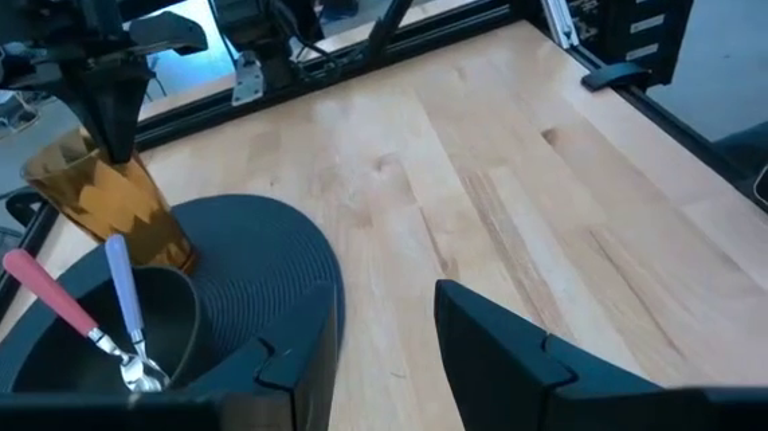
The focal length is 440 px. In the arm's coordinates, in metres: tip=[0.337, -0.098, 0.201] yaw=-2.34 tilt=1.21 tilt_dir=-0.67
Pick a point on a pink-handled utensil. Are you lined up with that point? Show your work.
Pink-handled utensil: pixel (23, 267)
Spot straight below the gripper: below the image
Gap right in the image ≈ -0.292 m
Gap up in the image ≈ 0.157 m
Image right, in the arm's axes = (cos(yaw), sin(yaw)) = (cos(-2.34), sin(-2.34)) = (-0.696, -0.718)
Image up, in the arm's axes = (-sin(yaw), cos(yaw)) = (0.718, -0.696)
Move = gap right × image right + gap up × image up = -0.292 × (-0.696, -0.718) + 0.157 × (0.718, -0.696) = (0.316, 0.100) m
Target = tip + move = (0.337, -0.098) + (0.316, 0.100) = (0.653, 0.002) m
Distance to move = √(0.316² + 0.100²) = 0.331 m
Lined up (within 0.02 m)? 0.331 ≥ 0.02, so no
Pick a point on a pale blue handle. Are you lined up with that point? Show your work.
Pale blue handle: pixel (116, 243)
Spot straight below the gripper: below the image
Gap right in the image ≈ -0.228 m
Gap up in the image ≈ 0.179 m
Image right, in the arm's axes = (cos(yaw), sin(yaw)) = (cos(-2.34), sin(-2.34)) = (-0.696, -0.718)
Image up, in the arm's axes = (-sin(yaw), cos(yaw)) = (0.718, -0.696)
Move = gap right × image right + gap up × image up = -0.228 × (-0.696, -0.718) + 0.179 × (0.718, -0.696) = (0.287, 0.039) m
Target = tip + move = (0.337, -0.098) + (0.287, 0.039) = (0.624, -0.059) m
Distance to move = √(0.287² + 0.039²) = 0.290 m
Lined up (within 0.02 m)? 0.290 ≥ 0.02, so no
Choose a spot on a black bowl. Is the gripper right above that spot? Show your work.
Black bowl: pixel (67, 367)
Spot straight below the gripper: below the image
Gap right in the image ≈ -0.273 m
Gap up in the image ≈ 0.105 m
Image right, in the arm's axes = (cos(yaw), sin(yaw)) = (cos(-2.34), sin(-2.34)) = (-0.696, -0.718)
Image up, in the arm's axes = (-sin(yaw), cos(yaw)) = (0.718, -0.696)
Move = gap right × image right + gap up × image up = -0.273 × (-0.696, -0.718) + 0.105 × (0.718, -0.696) = (0.265, 0.123) m
Target = tip + move = (0.337, -0.098) + (0.265, 0.123) = (0.602, 0.025) m
Distance to move = √(0.265² + 0.123²) = 0.292 m
Lined up (within 0.02 m)? 0.292 ≥ 0.02, so no
